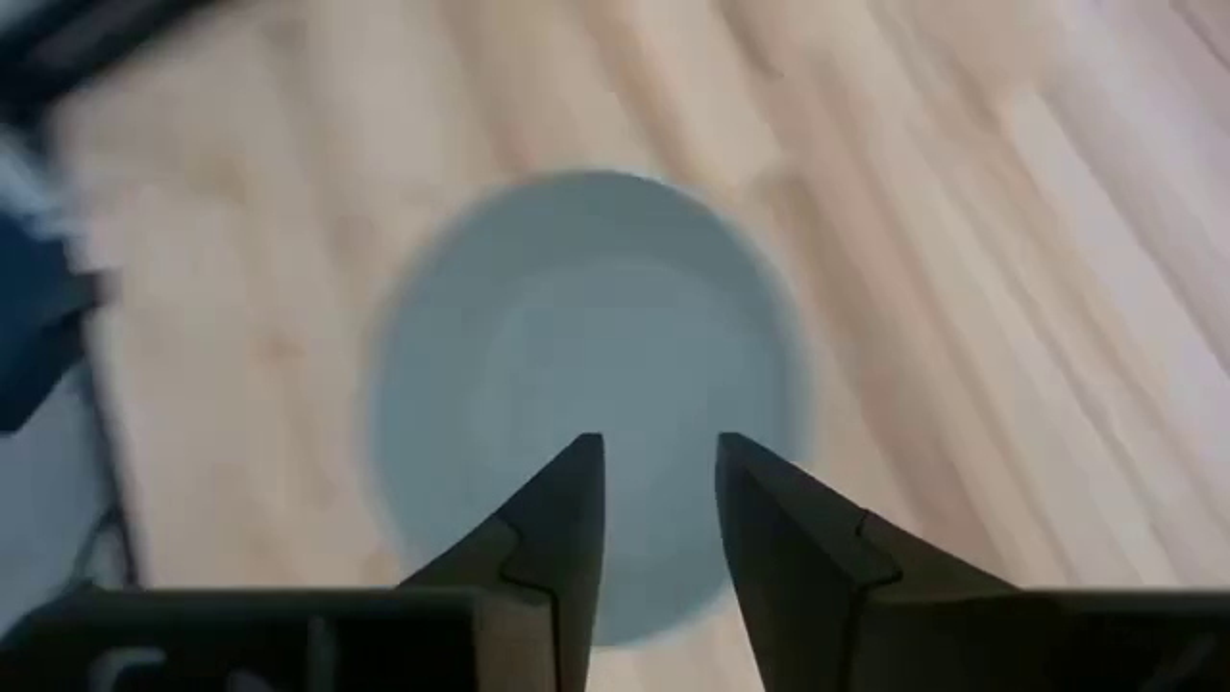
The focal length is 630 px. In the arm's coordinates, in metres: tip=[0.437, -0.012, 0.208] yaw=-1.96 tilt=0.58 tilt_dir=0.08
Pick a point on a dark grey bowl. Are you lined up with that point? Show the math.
Dark grey bowl: at (590, 316)
Going straight down, the gripper lands at: (752, 449)
Gap right in the picture ≈ -0.061 m
Gap up in the picture ≈ 0.056 m
Picture right, in the arm's axes = (cos(yaw), sin(yaw)) = (cos(-1.96), sin(-1.96)) = (-0.379, -0.925)
Picture up, in the arm's axes = (-sin(yaw), cos(yaw)) = (0.925, -0.379)
Move = gap right × picture right + gap up × picture up = -0.061 × (-0.379, -0.925) + 0.056 × (0.925, -0.379) = (0.075, 0.035) m
New position = tip + move = (0.437, -0.012) + (0.075, 0.035) = (0.512, 0.023) m
Distance to move = √(0.075² + 0.035²) = 0.083 m
Lined up (within 0.02 m)? 0.083 ≥ 0.02, so no
